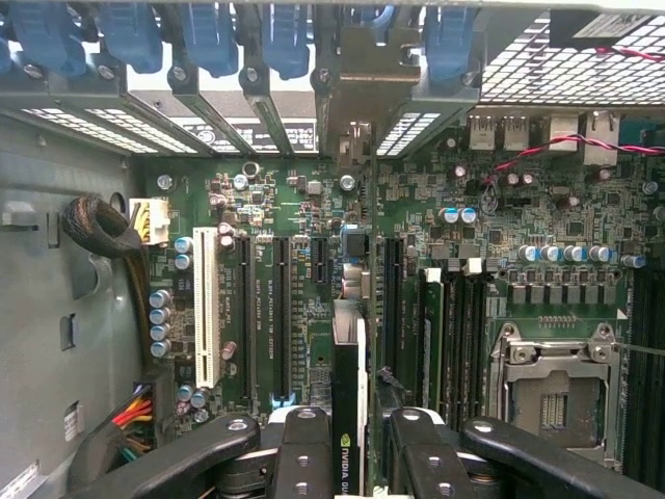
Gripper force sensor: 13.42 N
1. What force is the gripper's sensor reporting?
13.42 N
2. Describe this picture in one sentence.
A two-fingered black gripper reaches into an open metal computer case, with a card marked NVIDIA between its fingers and a green circuit board full of slots and connectors behind it.
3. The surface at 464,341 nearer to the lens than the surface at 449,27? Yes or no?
no
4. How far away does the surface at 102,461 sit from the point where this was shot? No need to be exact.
17 cm
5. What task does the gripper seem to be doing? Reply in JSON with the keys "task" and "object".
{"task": "inserting or removing a graphics card in a computer", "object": "NVIDIA card"}
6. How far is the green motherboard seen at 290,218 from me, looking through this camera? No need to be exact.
23 cm
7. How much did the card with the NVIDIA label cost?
The photo doesn't show what the card cost, so I can't tell.
